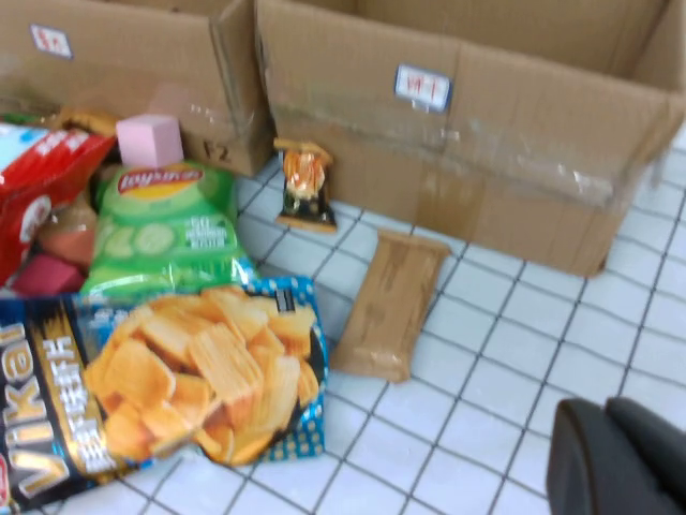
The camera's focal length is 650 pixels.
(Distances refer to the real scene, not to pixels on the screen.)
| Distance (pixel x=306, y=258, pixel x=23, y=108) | 290 millimeters. |
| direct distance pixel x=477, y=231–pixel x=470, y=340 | 94 millimeters. |
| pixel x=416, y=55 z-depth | 416 millimeters. |
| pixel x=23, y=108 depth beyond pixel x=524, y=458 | 147 millimeters. |
